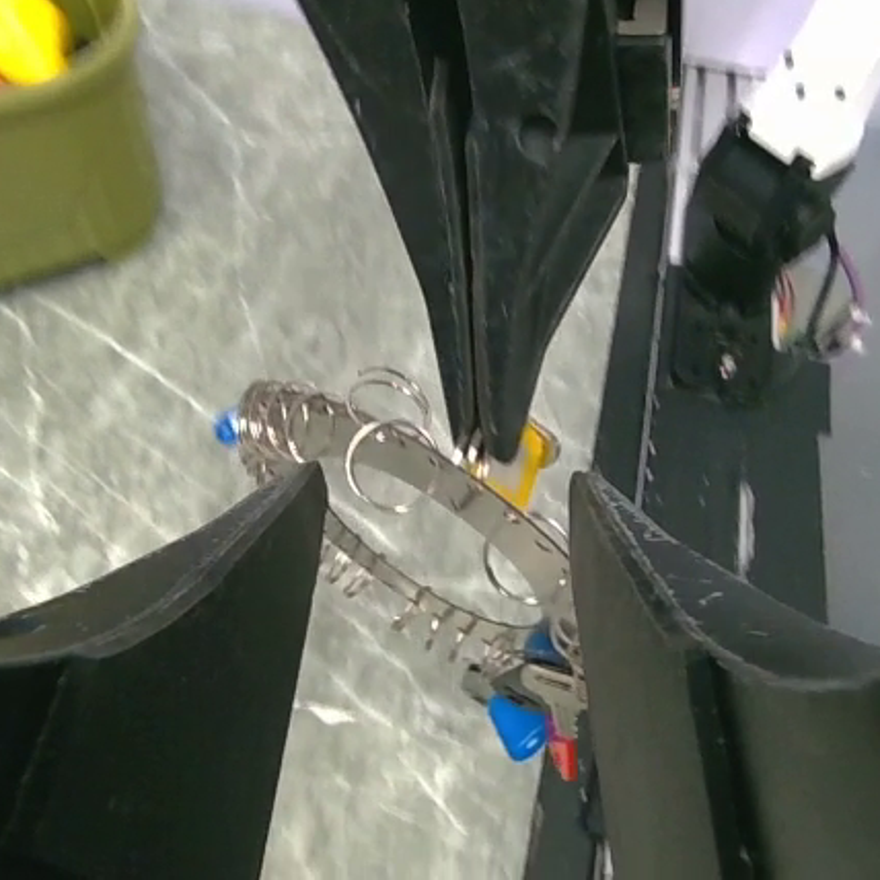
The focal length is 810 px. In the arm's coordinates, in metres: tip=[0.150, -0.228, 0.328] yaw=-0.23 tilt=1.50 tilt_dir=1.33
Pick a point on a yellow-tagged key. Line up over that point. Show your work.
Yellow-tagged key: at (512, 480)
Spot straight below the gripper: (422, 790)
Offset right in the picture ≈ 0.017 m
Offset up in the picture ≈ 0.024 m
Picture right, in the arm's axes = (cos(yaw), sin(yaw)) = (cos(-0.23), sin(-0.23)) = (0.974, -0.228)
Picture up, in the arm's axes = (-sin(yaw), cos(yaw)) = (0.228, 0.974)
Move = offset right · picture right + offset up · picture up = 0.017 · (0.974, -0.228) + 0.024 · (0.228, 0.974) = (0.022, 0.019) m
Target = tip + move = (0.150, -0.228) + (0.022, 0.019) = (0.172, -0.209) m
Length of the move = √(0.022² + 0.019²) = 0.029 m
Lined up before the move (within 0.02 m)? 0.029 ≥ 0.02, so no
